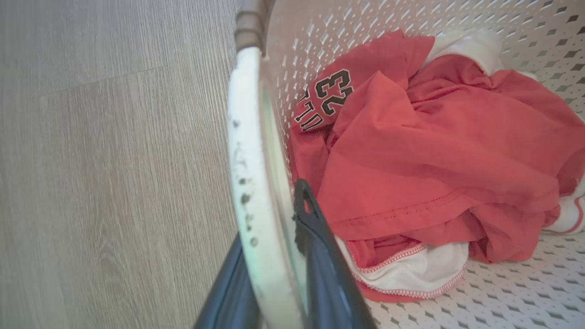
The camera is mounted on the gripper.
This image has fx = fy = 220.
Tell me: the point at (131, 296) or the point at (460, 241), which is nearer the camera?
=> The point at (460, 241)
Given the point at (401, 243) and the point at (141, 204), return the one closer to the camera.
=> The point at (401, 243)
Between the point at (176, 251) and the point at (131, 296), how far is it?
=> About 80 mm
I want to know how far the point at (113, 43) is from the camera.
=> About 310 mm
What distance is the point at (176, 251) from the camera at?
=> About 274 mm
